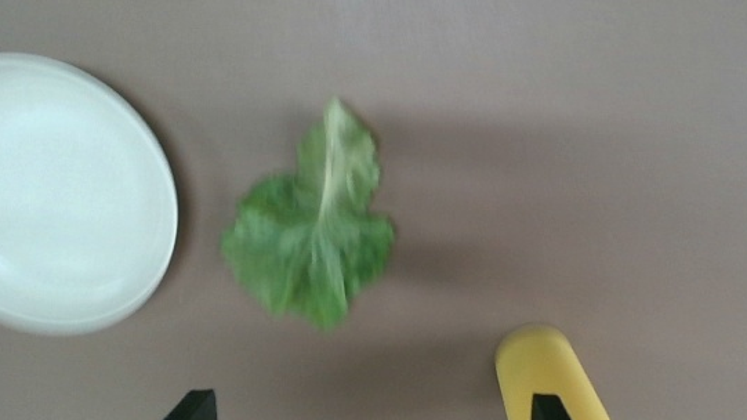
Wedging a spacer between the yellow squeeze bottle seen at (536, 365) and the green lettuce leaf, should it be placed just right or left of the yellow squeeze bottle seen at (536, 365) in the image?
[A] right
[B] left
B
Plotting raw top-origin pixel (x, y) centers on a standard y-up chart, which point sits nearer the chart's bottom, the yellow squeeze bottle seen at (536, 365) or the green lettuce leaf?
[A] the yellow squeeze bottle
[B] the green lettuce leaf
B
In a left-right mirrored copy of the photo, which side of the green lettuce leaf is the yellow squeeze bottle seen at (536, 365) on, right or left?
[A] left
[B] right
A
